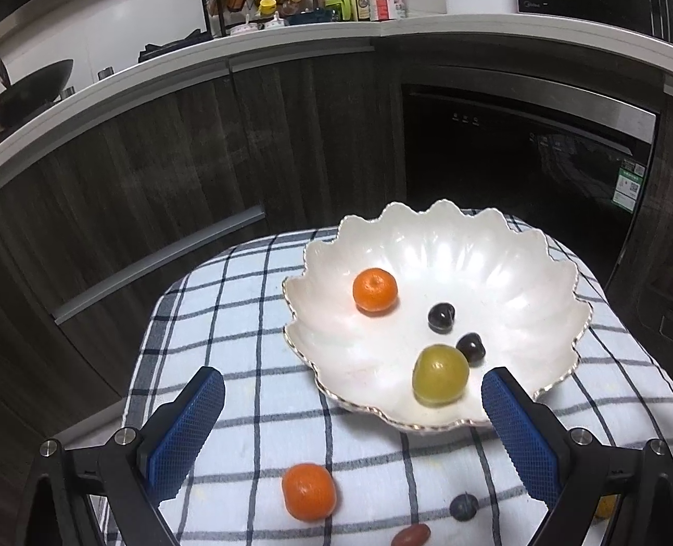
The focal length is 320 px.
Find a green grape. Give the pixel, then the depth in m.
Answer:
(439,374), 0.221 m

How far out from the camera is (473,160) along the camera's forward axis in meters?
0.629

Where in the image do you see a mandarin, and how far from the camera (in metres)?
(375,291), 0.318 metres

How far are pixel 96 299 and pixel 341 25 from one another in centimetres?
82.1

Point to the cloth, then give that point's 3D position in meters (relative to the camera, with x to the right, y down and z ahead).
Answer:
(253, 342), at (-0.090, 0.074, 0.332)

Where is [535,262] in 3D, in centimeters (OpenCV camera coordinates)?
(21.5, -1.3, 29.9)

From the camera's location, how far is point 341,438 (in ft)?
0.783

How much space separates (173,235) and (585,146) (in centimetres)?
82.0

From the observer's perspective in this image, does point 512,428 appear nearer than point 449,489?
Yes

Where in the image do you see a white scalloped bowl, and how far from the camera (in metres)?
(513, 259), 0.323 metres

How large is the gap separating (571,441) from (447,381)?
0.168 m

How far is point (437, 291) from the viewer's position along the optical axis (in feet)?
1.140

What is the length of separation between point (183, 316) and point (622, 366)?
50.9cm

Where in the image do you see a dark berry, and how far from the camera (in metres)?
[464,507], 0.165 metres

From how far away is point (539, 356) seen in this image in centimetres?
23.6

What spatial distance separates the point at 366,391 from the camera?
0.828ft

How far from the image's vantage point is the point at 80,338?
583 millimetres

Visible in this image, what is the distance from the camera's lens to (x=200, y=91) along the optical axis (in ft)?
1.687

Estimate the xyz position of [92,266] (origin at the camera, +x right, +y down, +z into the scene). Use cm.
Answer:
(-53.2, -1.7, 54.7)

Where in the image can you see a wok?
[29, 87]

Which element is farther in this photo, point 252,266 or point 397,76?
point 397,76

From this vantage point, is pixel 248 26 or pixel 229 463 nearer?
pixel 229 463

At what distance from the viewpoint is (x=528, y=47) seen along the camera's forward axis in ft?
1.234
